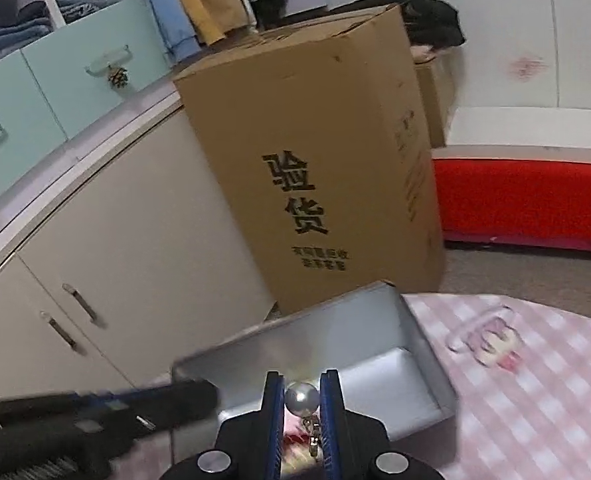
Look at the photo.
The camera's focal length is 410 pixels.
The distance from the camera to the spot at (458, 227) exceeds that to the spot at (129, 433) by 1094 millimeters.
The spot at (309, 403) has a depth from the camera of 132 millimeters.
Measured in 3D, the distance from the spot at (30, 157) to the spot at (129, 433) is 795 millimeters.
In camera coordinates, the spot at (13, 170) has a depth of 671 millimeters.
Relative to the camera, the spot at (527, 421) sits at a depth of 198 millimeters.
